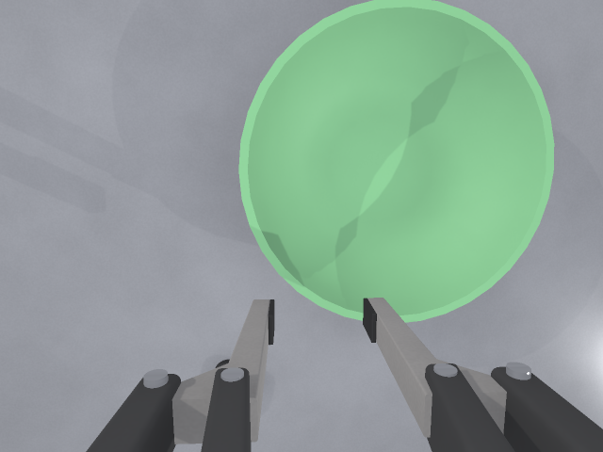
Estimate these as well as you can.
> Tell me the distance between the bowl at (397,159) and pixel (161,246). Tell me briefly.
105mm
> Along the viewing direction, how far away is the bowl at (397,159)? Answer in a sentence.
It's roughly 166mm from the lens.
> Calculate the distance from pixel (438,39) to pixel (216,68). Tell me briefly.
85mm
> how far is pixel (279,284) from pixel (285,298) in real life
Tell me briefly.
Roughly 7mm.
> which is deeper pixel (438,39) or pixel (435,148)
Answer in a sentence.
Pixel (435,148) is the more distant one.
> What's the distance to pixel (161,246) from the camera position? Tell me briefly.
Maybe 167mm.
